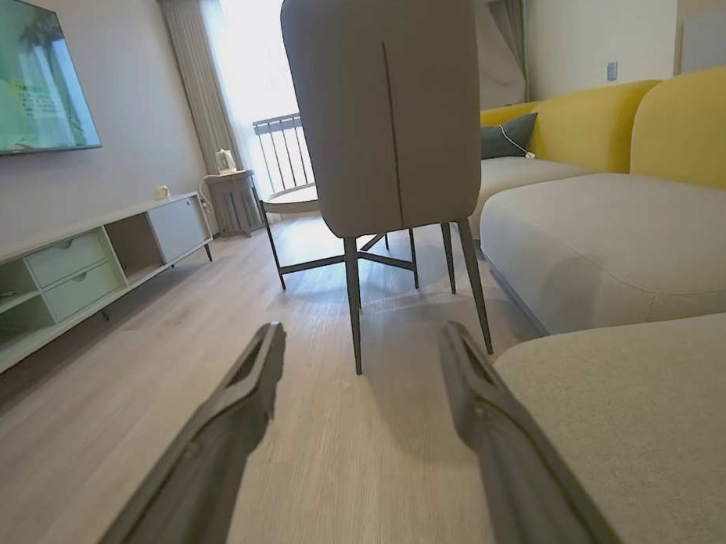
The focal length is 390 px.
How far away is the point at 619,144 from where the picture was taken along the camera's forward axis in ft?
5.534

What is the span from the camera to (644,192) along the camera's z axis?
1.048 meters

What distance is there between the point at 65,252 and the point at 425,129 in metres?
1.607

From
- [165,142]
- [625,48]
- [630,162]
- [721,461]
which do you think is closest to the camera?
[721,461]

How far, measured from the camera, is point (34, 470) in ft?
3.267

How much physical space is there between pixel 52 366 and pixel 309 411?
1.329m

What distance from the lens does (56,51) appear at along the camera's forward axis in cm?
209.7

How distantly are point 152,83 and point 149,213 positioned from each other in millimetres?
1592

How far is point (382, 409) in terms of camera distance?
3.170ft

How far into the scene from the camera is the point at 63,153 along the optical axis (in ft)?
7.027

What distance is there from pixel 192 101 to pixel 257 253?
5.981 ft

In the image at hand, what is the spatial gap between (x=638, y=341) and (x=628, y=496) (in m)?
0.225

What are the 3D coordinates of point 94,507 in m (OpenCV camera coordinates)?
(-0.599, 0.527, 0.835)

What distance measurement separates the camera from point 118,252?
7.100ft

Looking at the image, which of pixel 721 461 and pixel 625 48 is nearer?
pixel 721 461

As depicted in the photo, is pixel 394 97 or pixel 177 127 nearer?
pixel 394 97

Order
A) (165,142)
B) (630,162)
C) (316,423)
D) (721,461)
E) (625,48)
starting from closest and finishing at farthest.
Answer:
(721,461)
(316,423)
(630,162)
(625,48)
(165,142)

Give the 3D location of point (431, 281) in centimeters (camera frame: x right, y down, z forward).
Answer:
(29.7, 4.2, 167.5)

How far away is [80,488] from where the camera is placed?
899 mm

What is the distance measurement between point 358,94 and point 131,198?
7.842 ft

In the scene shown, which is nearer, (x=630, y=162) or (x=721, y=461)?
(x=721, y=461)

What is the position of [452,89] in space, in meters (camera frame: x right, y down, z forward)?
(0.194, -0.397, 0.833)

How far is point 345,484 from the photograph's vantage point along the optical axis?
2.534 ft
